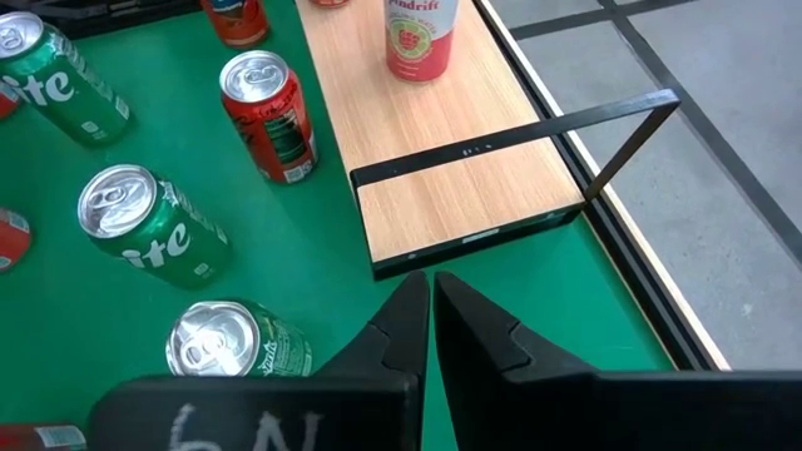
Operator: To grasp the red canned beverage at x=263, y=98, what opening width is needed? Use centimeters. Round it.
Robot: 6 cm
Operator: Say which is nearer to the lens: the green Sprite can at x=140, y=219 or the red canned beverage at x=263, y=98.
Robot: the green Sprite can
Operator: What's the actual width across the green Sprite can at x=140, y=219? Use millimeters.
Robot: 63 mm
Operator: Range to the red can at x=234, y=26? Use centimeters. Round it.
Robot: 47 cm
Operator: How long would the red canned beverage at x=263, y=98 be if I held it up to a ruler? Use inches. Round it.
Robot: 5 in
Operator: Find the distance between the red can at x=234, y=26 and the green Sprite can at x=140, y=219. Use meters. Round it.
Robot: 0.30 m
